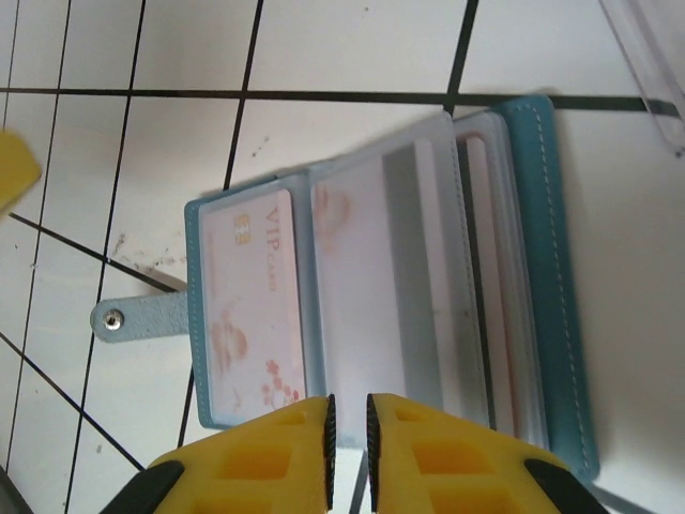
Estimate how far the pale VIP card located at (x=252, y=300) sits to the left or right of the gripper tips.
3.8 centimeters left
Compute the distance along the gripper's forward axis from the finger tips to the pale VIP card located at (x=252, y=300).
7.4 centimeters
